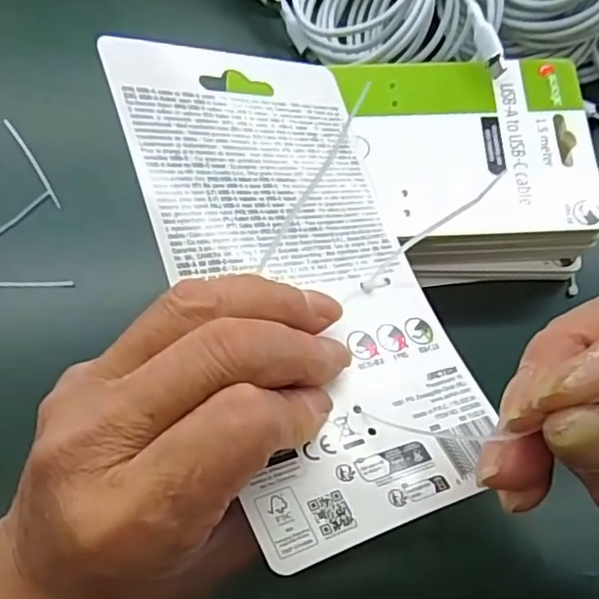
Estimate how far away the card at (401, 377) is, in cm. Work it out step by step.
Edge pixels: (111, 36), (290, 576)
Physical size ≈ 19.3 cm
Size in pixels = √((290 − 111)² + (576 − 36)²) = 569 px
Focal length ≈ 630 px
Distance = focal length × physical size ÷ size in pixels = 630 × 19.3 ÷ 569 = 21.4 cm
